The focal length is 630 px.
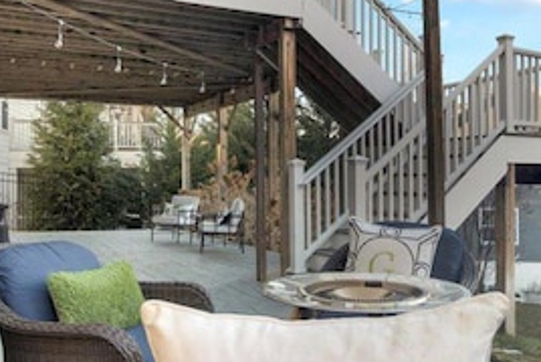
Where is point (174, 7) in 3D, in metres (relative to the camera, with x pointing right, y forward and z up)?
(-0.91, 6.25, 1.68)

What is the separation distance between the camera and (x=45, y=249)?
2.73 meters

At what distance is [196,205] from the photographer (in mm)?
11130

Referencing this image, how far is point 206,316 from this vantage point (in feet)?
3.40

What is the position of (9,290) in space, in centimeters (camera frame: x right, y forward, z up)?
(-93, 238, -39)

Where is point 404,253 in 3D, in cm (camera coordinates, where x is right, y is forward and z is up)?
(87, 401, -47)

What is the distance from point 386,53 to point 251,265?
10.5 ft

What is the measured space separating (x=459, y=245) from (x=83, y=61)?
6829mm

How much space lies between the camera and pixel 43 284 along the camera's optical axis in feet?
8.25

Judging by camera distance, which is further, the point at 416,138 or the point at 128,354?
the point at 416,138

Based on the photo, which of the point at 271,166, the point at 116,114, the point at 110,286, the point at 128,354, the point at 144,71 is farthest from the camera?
the point at 116,114

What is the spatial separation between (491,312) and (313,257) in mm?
5614

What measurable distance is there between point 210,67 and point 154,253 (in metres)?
2.83

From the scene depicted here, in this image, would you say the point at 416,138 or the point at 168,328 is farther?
the point at 416,138

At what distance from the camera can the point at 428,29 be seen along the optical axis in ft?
17.4

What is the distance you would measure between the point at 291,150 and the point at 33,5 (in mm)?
2778

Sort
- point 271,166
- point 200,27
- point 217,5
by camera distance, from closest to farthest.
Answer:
point 217,5, point 200,27, point 271,166

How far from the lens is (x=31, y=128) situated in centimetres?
1744

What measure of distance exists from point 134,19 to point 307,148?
5.84 m

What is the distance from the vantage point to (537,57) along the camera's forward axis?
6.47 meters

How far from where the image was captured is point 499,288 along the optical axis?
711 cm

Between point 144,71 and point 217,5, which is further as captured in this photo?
point 144,71

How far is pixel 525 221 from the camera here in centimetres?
892
